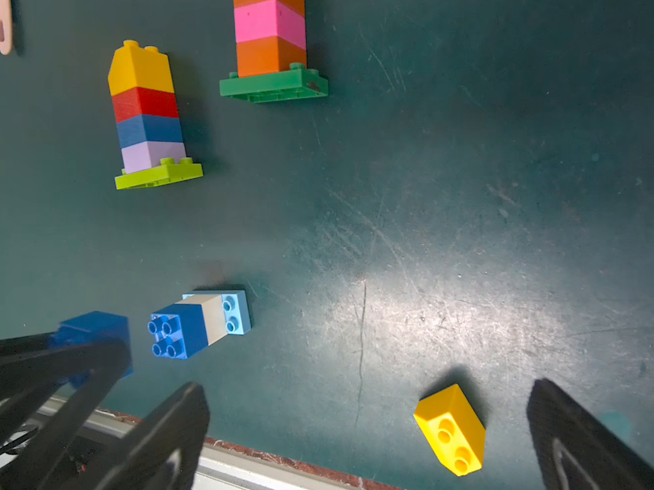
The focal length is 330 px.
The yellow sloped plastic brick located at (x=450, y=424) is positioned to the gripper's right.
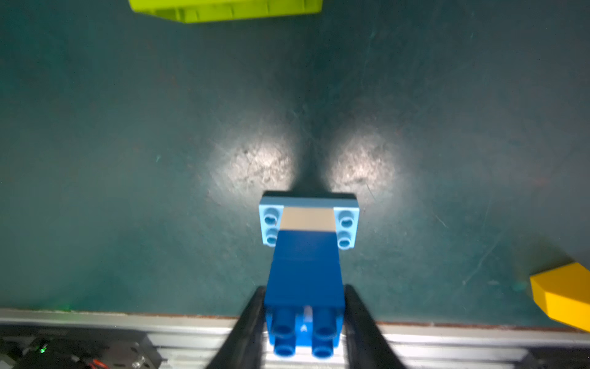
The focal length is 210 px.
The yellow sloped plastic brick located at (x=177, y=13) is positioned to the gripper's left.
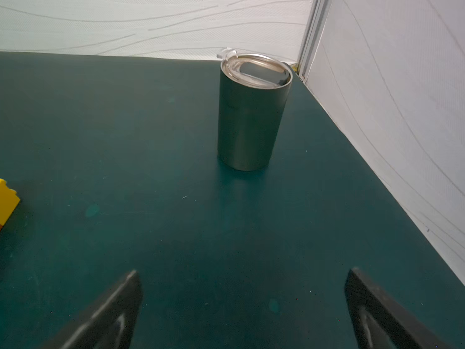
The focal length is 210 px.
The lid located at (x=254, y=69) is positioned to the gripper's right.
